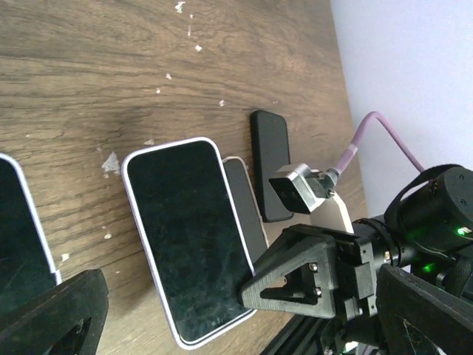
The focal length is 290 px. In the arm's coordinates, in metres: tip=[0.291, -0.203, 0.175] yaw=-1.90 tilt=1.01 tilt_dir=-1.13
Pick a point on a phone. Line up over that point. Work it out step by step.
Phone: pixel (176, 183)
Spot straight below the gripper: (63, 260)
Gap right in the image ≈ 0.048 m
Gap up in the image ≈ 0.054 m
Image right, in the arm's axes = (cos(yaw), sin(yaw)) = (cos(-1.90), sin(-1.90)) = (-0.323, -0.946)
Image up, in the arm's axes = (-sin(yaw), cos(yaw)) = (0.946, -0.323)
Move = gap right · image right + gap up · image up = 0.048 · (-0.323, -0.946) + 0.054 · (0.946, -0.323) = (0.036, -0.063) m
New position = tip + move = (0.291, -0.203) + (0.036, -0.063) = (0.327, -0.266) m
Distance to move = √(0.036² + (-0.063)²) = 0.073 m
Lined up already (within 0.02 m)? 0.073 ≥ 0.02, so no
